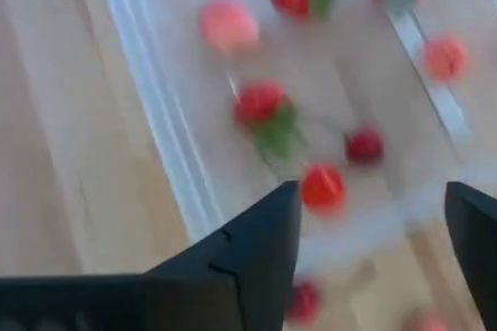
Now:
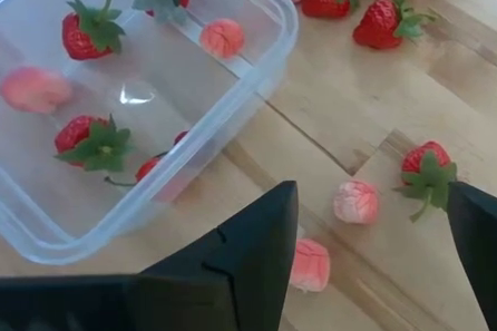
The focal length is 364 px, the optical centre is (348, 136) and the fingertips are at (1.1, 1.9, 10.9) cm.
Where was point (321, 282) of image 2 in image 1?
out of view
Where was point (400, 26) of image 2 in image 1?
out of view
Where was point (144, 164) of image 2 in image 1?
[311, 167]
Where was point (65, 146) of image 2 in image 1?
[246, 112]
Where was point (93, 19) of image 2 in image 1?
out of view
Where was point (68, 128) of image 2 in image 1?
[254, 95]
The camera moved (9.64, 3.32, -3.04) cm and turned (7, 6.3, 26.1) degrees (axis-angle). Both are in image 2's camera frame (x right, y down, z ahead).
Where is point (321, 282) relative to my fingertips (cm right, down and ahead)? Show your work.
Match in image 1: out of view, so can't triangulate
Depth by eye ≈ 19.4 cm
Right of the camera = (x − centre x) × depth ÷ focal length = (321 − 348) × 19.4 ÷ 364 = -1.4 cm
Down from the camera = (y − centre y) × depth ÷ focal length = (282 − 136) × 19.4 ÷ 364 = 7.8 cm
Offset = (right, down, depth) − fingertips = (-1.4, 7.8, 19.4) − (1.1, 1.9, 10.9) = (-2.5, 5.9, 8.5) cm
Is that point where the fingertips would close? no
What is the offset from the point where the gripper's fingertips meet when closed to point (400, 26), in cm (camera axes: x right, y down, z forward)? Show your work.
Match in image 1: out of view, so can't triangulate
Depth by eye ≈ 23.3 cm
Right of the camera = (x − centre x) × depth ÷ focal length = (400 − 348) × 23.3 ÷ 364 = 3.3 cm
Down from the camera = (y − centre y) × depth ÷ focal length = (26 − 136) × 23.3 ÷ 364 = -7.0 cm
Offset = (right, down, depth) − fingertips = (3.3, -7.0, 23.3) − (1.1, 1.9, 10.9) = (2.2, -8.9, 12.4) cm
Is that point where the fingertips would close? no
